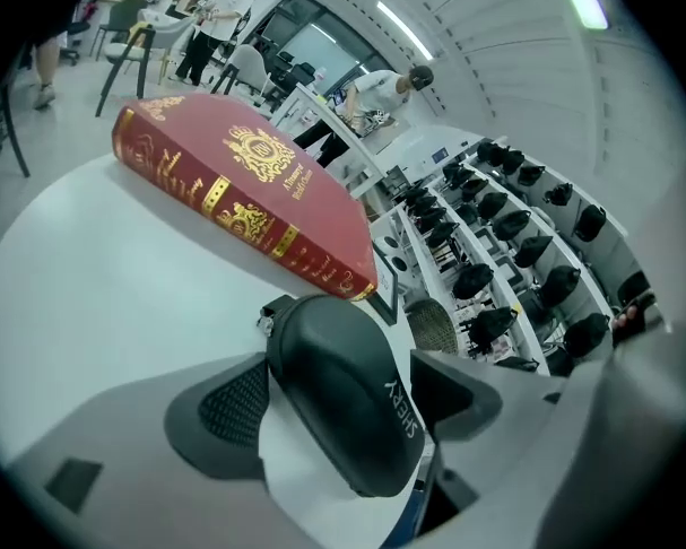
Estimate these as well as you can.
[INFO] camera-to-spot at 368,303 distance: 0.8 feet
[INFO] Euclidean distance the spot at 448,138 to the spot at 368,303: 18.1 feet
[INFO] the spot at 234,198 camera depth: 0.3 feet
[INFO] the spot at 378,159 depth (from camera): 12.0 feet
[INFO] point-to-point distance the spot at 424,131–the spot at 345,214: 16.3 feet
[INFO] closer to camera (the spot at 424,131 vs the spot at 411,175): The spot at 424,131
[INFO] depth of the spot at 345,214: 0.7 feet
[INFO] the spot at 448,138 depth value: 11.0 feet
